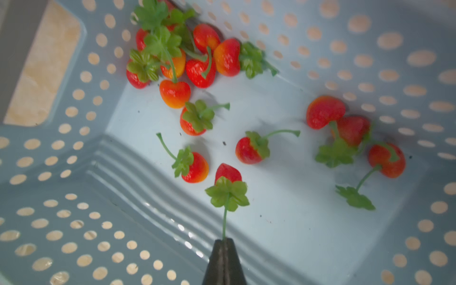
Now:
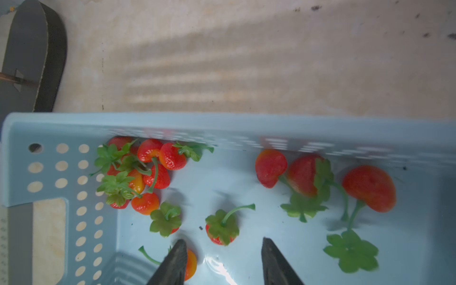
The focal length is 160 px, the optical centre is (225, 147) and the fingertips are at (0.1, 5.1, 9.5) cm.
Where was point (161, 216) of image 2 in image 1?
[195, 111]
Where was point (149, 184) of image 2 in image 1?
[190, 73]
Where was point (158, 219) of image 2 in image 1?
[192, 112]
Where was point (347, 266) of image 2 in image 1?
[354, 204]
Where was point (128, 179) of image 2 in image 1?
[174, 52]
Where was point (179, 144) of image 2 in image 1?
[244, 50]
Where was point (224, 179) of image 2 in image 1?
[269, 108]
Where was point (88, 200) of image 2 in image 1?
[104, 51]
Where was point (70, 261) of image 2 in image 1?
[59, 109]
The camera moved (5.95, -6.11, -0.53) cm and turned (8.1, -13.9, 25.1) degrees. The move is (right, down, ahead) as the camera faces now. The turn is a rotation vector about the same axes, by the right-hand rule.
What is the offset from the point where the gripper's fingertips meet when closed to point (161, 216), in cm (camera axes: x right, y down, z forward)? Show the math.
Same point in image 1: (195, 111)
Lens distortion: small, but non-square pixels can throw off triangulation
Depth ≈ 14.9 cm
Right of the camera ≈ -5.9 cm
Down from the camera ≈ 5.9 cm
From the fingertips = (right, down, depth) - fingertips = (-5.9, 5.9, 14.9) - (0.1, 5.1, 9.5) = (-6.0, 0.8, 5.4) cm
Between the fingers? no
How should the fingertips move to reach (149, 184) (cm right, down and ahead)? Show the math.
Same point in image 1: (190, 73)
Lens distortion: small, but non-square pixels can throw off triangulation
Depth ≈ 15.2 cm
Right of the camera ≈ -7.3 cm
Down from the camera ≈ 3.3 cm
From the fingertips = (right, down, depth) - fingertips = (-7.3, 3.3, 15.2) - (0.1, 5.1, 9.5) = (-7.4, -1.8, 5.7) cm
Between the fingers? no
